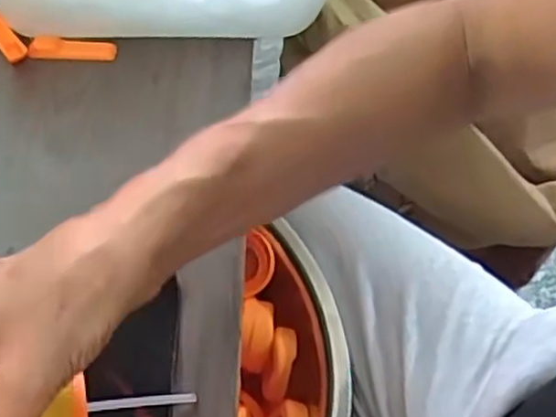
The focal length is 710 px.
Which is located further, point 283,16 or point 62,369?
point 283,16

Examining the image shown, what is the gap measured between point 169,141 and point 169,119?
0.017 meters

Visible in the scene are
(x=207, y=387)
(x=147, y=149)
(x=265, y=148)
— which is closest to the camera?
(x=265, y=148)

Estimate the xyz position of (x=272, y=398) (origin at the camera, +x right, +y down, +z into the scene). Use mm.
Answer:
(-6, 147, 589)

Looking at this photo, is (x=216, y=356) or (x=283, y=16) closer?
(x=216, y=356)

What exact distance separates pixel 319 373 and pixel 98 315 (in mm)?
374

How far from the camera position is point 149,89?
0.467 meters

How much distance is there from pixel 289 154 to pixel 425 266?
0.997 ft

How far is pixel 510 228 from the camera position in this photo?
68.7 centimetres

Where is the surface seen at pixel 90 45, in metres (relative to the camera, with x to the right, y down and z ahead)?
(-0.131, -0.114, 0.476)

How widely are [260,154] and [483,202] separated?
1.383 feet

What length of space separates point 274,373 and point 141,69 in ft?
0.874

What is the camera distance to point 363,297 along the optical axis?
56.7cm

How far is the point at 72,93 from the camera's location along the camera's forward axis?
459mm

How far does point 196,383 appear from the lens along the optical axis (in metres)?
0.363

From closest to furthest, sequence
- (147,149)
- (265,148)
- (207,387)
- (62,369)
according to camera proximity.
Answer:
(62,369)
(265,148)
(207,387)
(147,149)

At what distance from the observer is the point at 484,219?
2.234 feet

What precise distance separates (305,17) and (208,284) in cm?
20.0

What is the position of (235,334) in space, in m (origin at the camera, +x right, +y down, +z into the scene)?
(-0.023, 0.063, 0.373)

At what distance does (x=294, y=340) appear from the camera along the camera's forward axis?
59.5 centimetres

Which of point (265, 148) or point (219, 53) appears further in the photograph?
point (219, 53)

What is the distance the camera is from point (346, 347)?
0.558m

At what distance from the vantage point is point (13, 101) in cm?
45.3
